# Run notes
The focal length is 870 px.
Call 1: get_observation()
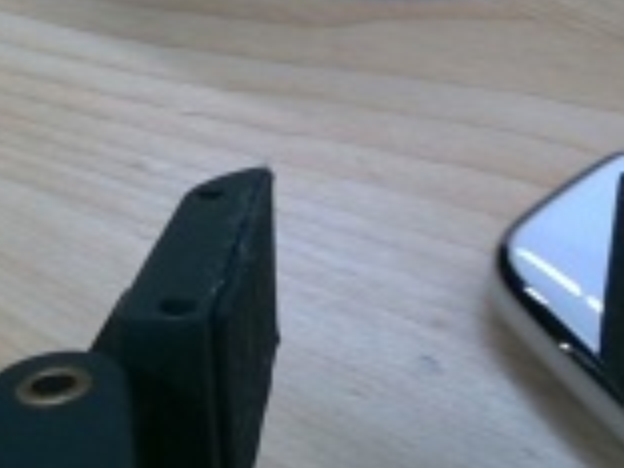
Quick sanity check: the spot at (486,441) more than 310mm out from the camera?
no
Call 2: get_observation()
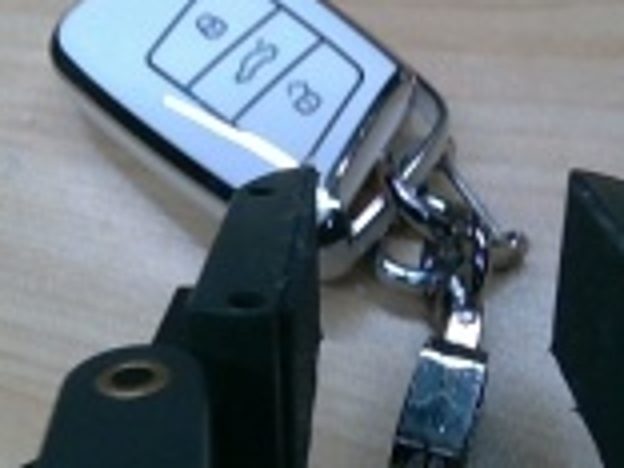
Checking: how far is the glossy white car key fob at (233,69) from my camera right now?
approximately 134mm
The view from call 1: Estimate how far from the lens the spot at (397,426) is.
approximately 144mm
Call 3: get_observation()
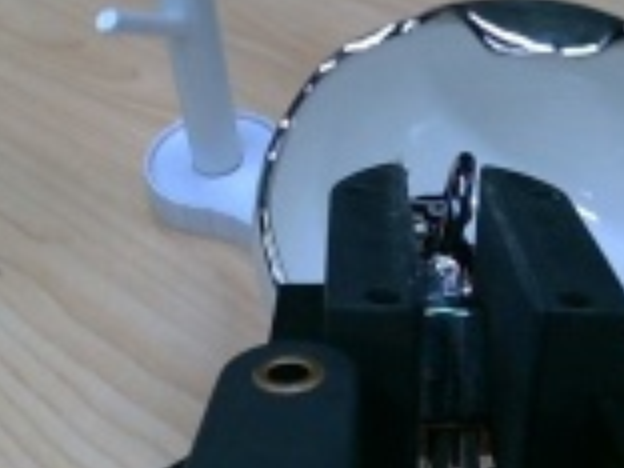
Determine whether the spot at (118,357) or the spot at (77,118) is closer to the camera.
the spot at (118,357)
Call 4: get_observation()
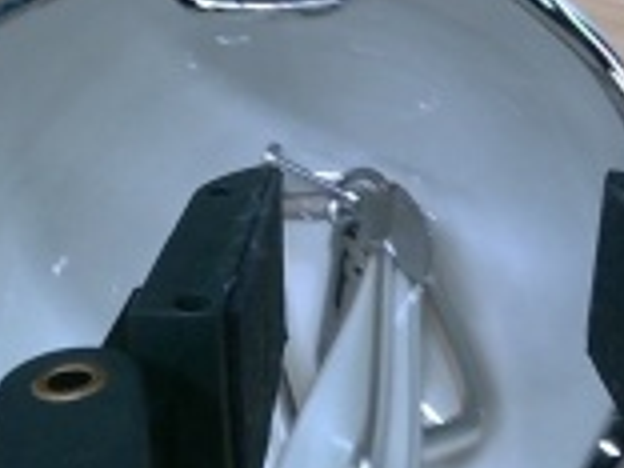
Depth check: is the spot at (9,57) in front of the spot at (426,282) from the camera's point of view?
yes
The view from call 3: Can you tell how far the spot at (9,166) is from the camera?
approximately 381mm
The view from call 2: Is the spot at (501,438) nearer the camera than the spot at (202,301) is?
no
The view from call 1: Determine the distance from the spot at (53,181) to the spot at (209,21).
approximately 52mm
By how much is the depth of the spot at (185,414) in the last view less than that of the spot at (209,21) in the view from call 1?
118mm
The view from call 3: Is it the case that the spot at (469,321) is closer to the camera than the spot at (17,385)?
yes
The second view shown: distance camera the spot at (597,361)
approximately 89mm
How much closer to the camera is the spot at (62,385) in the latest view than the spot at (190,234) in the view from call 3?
270mm
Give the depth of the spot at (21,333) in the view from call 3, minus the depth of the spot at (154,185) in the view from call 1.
145mm
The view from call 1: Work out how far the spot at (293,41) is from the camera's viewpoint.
approximately 192mm
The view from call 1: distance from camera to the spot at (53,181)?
approximately 176mm
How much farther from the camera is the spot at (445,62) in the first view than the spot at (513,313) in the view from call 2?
56mm
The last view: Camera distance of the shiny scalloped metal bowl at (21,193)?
approximately 182mm
